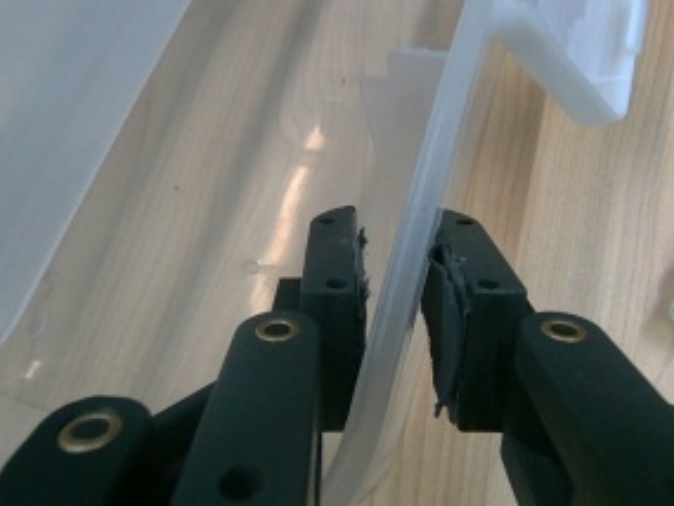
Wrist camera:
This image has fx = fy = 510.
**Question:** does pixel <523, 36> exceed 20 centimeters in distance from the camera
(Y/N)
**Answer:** N

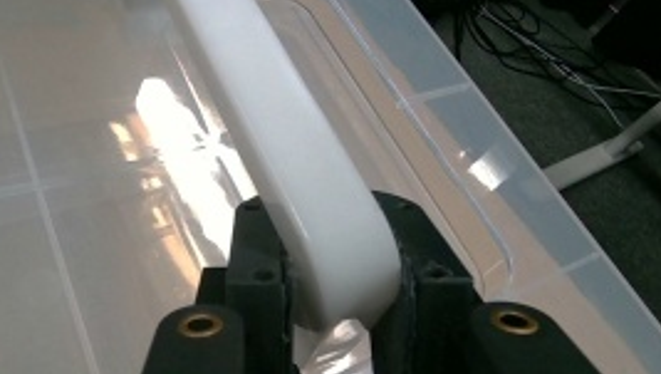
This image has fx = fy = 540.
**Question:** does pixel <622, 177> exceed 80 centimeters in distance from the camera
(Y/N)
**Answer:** Y

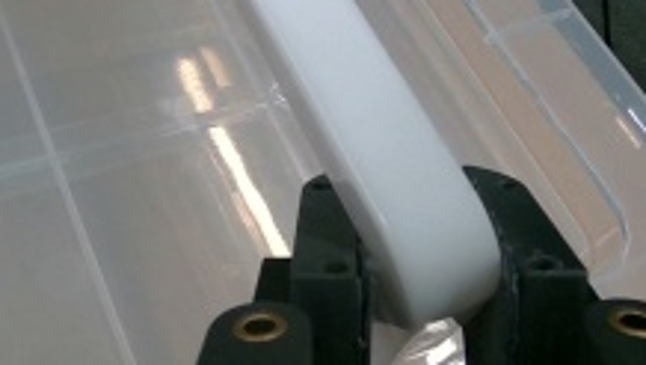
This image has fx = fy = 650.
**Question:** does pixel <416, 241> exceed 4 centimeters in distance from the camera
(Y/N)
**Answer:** Y

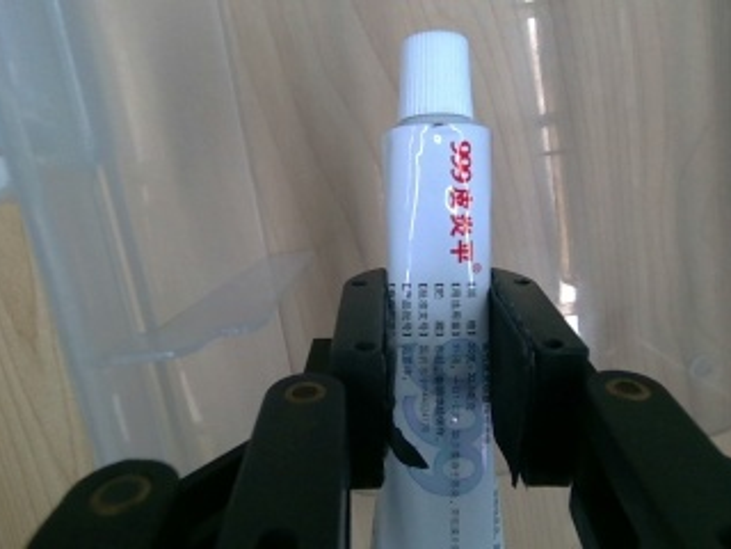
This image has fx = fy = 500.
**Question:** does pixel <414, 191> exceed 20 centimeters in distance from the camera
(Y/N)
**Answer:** N

